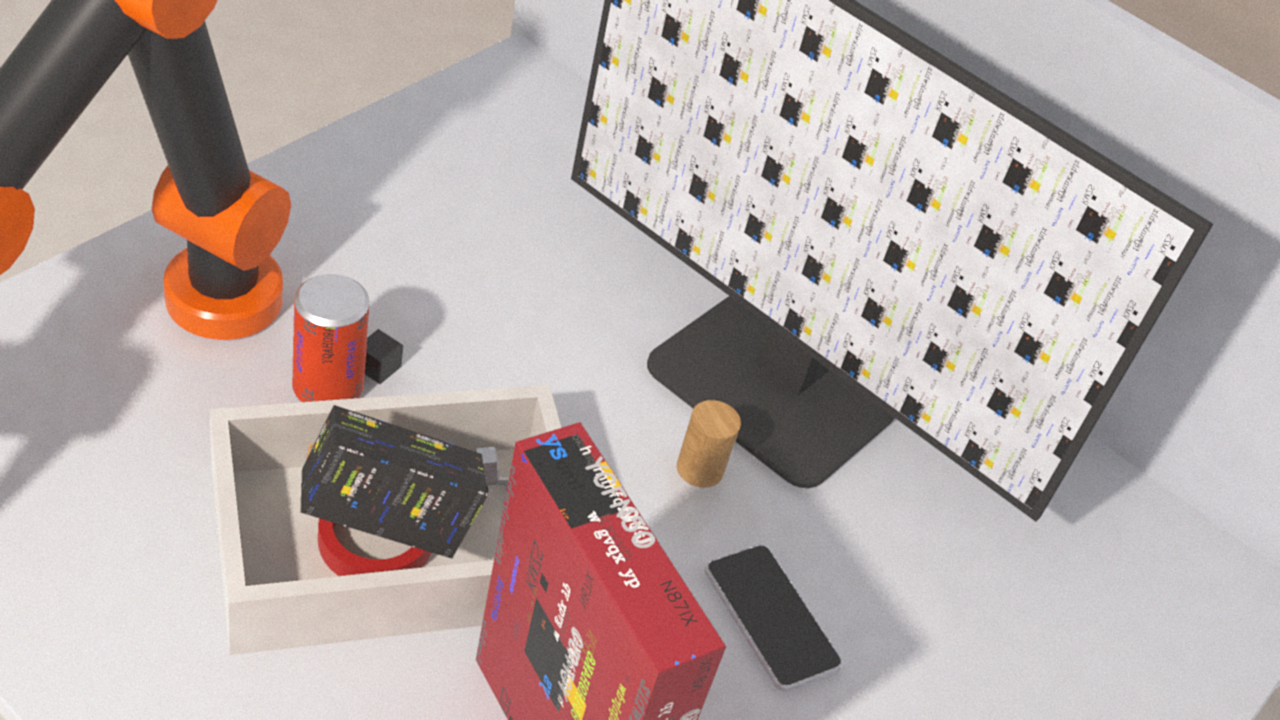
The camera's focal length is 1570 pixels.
1. Estimate the camera's range to the can near (329, 338). No need to be exact.
5 ft.
2. Which has more distance from the camera: pixel (391, 392) or the box near (392, 482)?
Pixel (391, 392).
3. Distance of the phone near (773, 617) from the lens? No need to be exact.
5 ft.
4. Less than 7 ft from the camera: is that where pixel (498, 408) is? Reply YES or NO.
YES.
5. As seen in the photo, which lies farther from the camera: pixel (551, 460) or pixel (357, 383)?
Pixel (357, 383).
6. Please estimate how far the cylinder near (708, 443) lies from the box near (392, 482). No need to be exact.
1 ft.
7. how far pixel (1000, 457) from the can near (329, 338)
No need to be exact.
2 ft.
8. Find the distance between pixel (1000, 457) and the camera. No need to be exact.
5 ft.
